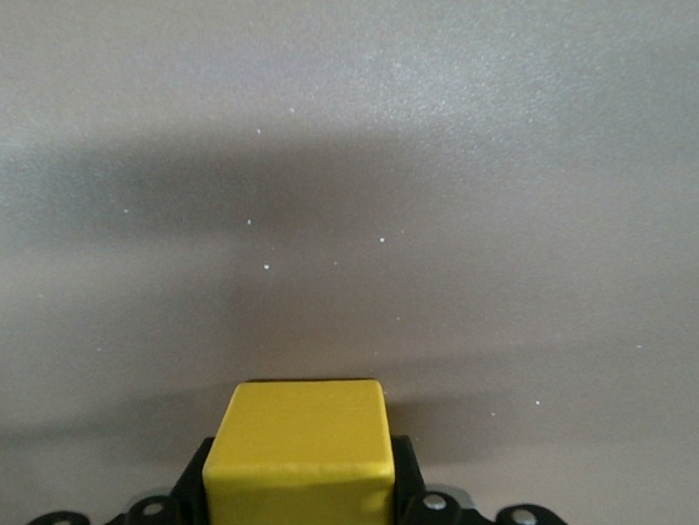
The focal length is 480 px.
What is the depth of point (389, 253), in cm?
15.6
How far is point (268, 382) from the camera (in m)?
0.168
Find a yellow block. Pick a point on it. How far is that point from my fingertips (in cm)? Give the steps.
Where the fingertips would meet: at (306, 460), depth ≈ 16.4 cm
Yellow block: at (298, 473), depth ≈ 12.3 cm
Ahead = object depth - fingertip depth = 12.3 - 16.4 = -4.1 cm
Right of the fingertips ≈ 0.1 cm
Down from the fingertips ≈ -1.2 cm
Straight-line distance = √(ahead² + right² + down²) = √((-4.1)² + 0.1² + (-1.2)²) = 4.3 cm
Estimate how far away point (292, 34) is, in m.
0.138
